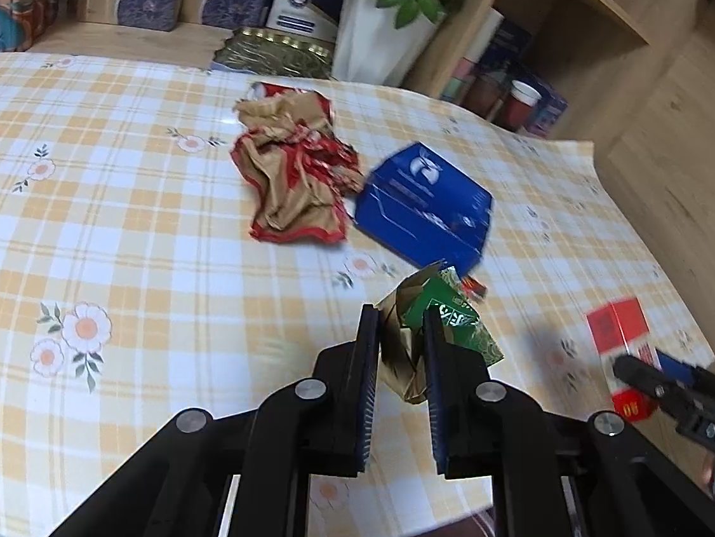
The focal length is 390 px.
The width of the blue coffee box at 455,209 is 14.4 cm.
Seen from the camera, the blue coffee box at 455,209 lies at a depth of 44.5 cm.
